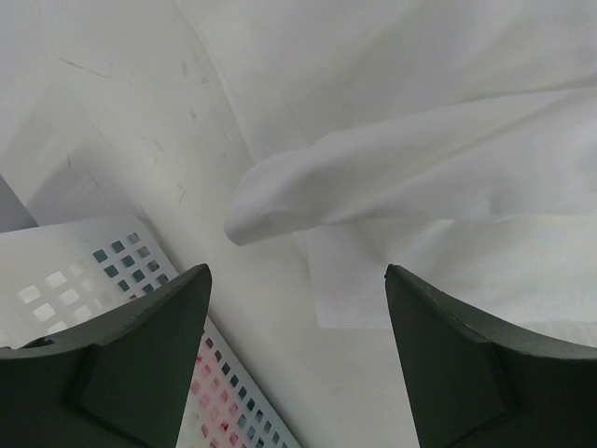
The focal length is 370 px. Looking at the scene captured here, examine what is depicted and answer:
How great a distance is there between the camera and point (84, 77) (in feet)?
0.720

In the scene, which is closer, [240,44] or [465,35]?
[465,35]

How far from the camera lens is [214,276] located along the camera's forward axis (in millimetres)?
245

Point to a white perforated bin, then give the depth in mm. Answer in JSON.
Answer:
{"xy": [93, 280], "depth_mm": 194}

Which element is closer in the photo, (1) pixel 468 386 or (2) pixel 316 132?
(1) pixel 468 386

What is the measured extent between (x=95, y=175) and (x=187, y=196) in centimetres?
8.6

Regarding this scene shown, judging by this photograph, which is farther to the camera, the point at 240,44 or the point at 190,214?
the point at 190,214

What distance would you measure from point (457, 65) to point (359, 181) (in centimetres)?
5.3

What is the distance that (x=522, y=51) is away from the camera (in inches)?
4.69

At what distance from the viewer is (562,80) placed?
0.385 ft

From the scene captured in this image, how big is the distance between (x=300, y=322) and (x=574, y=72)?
17.7cm

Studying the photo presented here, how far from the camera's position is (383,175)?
136 mm

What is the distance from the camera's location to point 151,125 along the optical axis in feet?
0.692

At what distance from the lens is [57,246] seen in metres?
0.188

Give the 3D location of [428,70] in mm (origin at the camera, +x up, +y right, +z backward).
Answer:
(59, 47, -134)

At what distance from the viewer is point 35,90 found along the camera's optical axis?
0.246m

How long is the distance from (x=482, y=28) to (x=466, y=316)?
0.316 ft

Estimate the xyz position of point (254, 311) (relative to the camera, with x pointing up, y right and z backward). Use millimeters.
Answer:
(-54, -30, -241)
